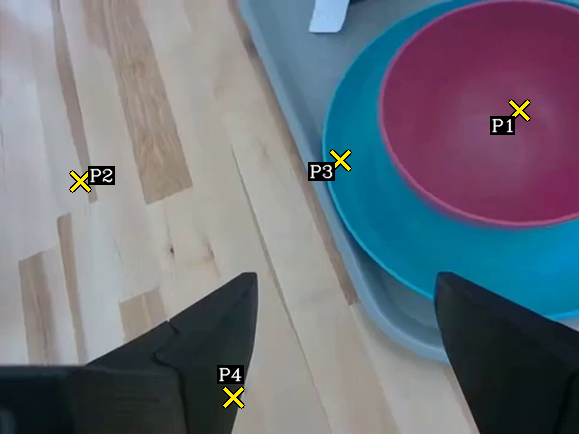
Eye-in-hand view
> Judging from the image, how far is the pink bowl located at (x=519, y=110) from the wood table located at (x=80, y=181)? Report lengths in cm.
Approximately 38cm
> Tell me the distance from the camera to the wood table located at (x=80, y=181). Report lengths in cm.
Approximately 38cm
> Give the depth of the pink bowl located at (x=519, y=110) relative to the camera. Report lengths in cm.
Approximately 28cm
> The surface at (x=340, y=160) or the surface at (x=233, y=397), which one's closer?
The surface at (x=233, y=397)
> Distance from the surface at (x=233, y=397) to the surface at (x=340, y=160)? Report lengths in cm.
Approximately 24cm
